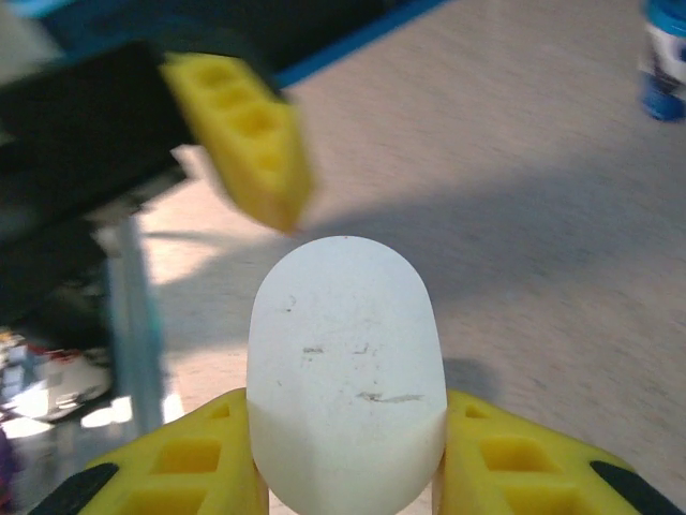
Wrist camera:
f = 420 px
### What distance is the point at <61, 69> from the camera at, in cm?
13.3 centimeters

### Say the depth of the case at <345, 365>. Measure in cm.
8.1 centimeters

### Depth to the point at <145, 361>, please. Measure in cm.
39.6 centimeters

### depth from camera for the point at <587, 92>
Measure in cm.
43.5 centimeters

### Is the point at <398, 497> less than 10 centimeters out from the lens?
yes

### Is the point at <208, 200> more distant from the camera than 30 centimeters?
yes

